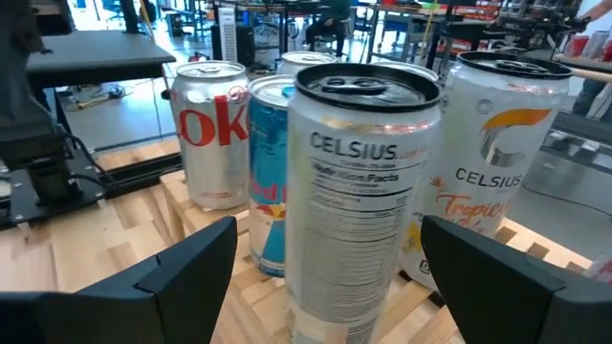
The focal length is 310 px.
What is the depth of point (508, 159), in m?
0.162
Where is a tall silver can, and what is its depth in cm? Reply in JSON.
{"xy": [363, 192], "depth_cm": 11.1}
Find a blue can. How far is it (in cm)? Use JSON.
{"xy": [273, 177], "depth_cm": 18.1}
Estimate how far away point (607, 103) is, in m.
2.431
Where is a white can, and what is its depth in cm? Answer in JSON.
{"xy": [497, 162], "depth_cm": 16.4}
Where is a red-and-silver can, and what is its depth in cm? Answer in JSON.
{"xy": [212, 135], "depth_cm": 24.6}
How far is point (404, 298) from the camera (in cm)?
22.1
